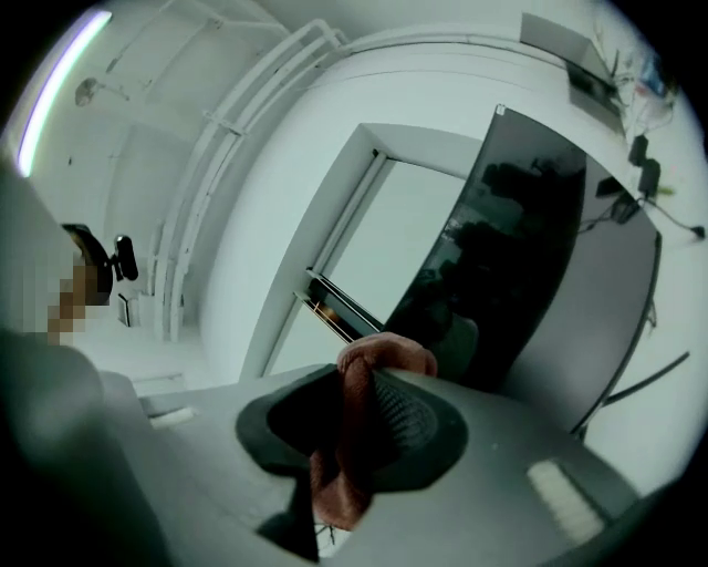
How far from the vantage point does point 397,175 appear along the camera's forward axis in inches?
27.65

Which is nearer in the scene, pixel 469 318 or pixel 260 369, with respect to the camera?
pixel 469 318

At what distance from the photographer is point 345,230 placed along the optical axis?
80.3 centimetres

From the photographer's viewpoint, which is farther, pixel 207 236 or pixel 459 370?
pixel 207 236

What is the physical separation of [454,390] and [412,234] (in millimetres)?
663

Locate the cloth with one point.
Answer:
(352, 443)

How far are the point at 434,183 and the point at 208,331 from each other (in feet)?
6.43

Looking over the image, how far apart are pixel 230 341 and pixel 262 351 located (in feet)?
0.90

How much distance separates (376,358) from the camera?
101 mm

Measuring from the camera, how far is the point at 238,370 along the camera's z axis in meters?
0.85

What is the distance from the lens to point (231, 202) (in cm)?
120.0

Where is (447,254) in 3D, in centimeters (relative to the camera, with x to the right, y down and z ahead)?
(10.5, -3.1, 17.5)

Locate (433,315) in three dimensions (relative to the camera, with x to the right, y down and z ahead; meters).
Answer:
(0.090, 0.039, 0.180)

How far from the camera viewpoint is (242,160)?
107.8 cm

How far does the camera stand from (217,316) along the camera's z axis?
1.07 metres

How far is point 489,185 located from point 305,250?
738 mm

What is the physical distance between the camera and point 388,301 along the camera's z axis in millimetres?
672

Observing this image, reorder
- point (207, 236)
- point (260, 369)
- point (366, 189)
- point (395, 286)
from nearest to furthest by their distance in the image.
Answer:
point (395, 286) < point (366, 189) < point (260, 369) < point (207, 236)
